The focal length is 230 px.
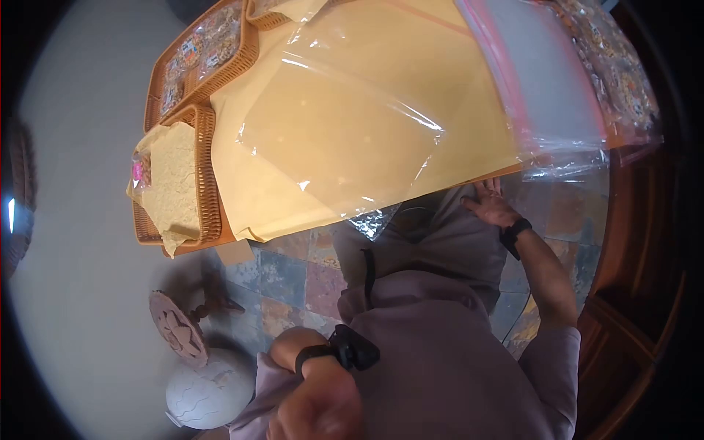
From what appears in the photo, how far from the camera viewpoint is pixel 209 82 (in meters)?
0.286

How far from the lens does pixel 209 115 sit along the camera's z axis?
0.315 metres

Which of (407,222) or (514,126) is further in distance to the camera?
(407,222)

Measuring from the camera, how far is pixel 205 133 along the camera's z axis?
0.315 m

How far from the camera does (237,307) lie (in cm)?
128.0

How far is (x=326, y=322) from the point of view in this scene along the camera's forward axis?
3.733ft

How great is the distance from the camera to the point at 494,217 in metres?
0.401

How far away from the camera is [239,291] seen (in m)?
1.278

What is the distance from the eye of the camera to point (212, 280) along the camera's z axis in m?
1.313

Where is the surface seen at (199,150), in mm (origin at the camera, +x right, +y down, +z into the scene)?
(-234, -101, 294)

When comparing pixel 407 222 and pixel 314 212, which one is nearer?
pixel 314 212

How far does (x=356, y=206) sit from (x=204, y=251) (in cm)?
143.0

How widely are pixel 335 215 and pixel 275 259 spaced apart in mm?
987

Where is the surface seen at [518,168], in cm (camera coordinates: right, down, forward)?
(21.2, -5.5, 21.5)

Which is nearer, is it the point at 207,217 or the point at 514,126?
the point at 514,126

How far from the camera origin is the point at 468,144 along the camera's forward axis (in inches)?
9.16

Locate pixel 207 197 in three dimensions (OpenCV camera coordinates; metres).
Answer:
(-0.226, -0.025, 0.317)

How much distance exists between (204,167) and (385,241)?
1.302 feet

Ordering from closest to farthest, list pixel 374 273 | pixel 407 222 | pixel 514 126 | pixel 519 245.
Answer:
1. pixel 514 126
2. pixel 519 245
3. pixel 374 273
4. pixel 407 222

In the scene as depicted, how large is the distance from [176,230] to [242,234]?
194mm

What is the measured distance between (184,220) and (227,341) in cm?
150.0

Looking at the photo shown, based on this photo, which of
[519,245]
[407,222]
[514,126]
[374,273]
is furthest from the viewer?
[407,222]

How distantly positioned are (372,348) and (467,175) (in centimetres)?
22.5
